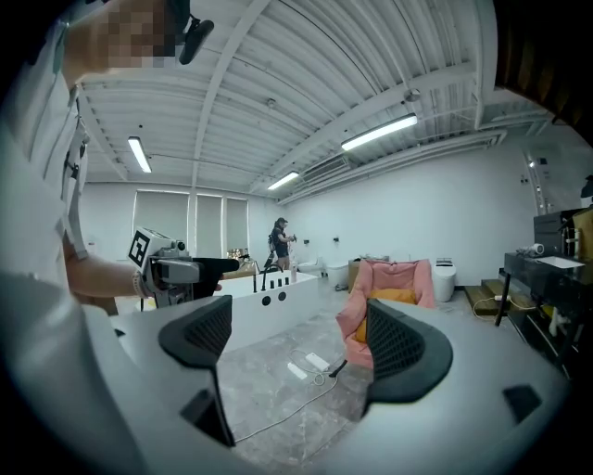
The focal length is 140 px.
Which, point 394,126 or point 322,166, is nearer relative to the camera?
point 394,126

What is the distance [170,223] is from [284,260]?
10.877 ft

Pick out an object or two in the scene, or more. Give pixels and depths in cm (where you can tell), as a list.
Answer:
- pillow (394, 298)
- armchair (394, 274): 104.5 cm

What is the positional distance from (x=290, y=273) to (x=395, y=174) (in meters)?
2.900

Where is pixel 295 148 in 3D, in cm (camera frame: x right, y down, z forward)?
(-3.1, -160.7, 247.1)

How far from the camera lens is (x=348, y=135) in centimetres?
212.0

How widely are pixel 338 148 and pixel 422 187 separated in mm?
1819

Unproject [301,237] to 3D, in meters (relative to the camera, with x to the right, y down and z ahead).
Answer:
(0.165, 0.192, 4.714)

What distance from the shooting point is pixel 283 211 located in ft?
17.764

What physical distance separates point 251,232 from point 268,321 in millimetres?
3558

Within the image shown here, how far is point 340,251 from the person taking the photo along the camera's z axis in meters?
3.534

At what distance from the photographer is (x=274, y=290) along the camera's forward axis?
143.3cm

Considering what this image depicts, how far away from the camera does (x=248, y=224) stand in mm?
4515

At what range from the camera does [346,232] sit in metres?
3.413

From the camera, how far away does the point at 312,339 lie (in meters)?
1.280

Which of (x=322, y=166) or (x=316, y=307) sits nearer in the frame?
(x=316, y=307)

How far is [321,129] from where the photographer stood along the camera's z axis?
1.972m
